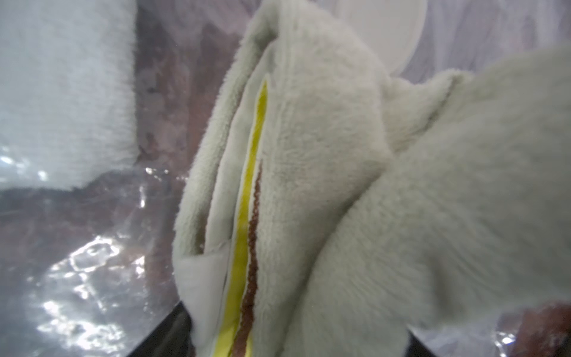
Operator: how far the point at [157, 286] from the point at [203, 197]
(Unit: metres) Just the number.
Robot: 0.045
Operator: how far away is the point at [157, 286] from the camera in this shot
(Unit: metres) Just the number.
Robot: 0.087
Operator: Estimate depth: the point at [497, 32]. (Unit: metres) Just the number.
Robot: 0.115
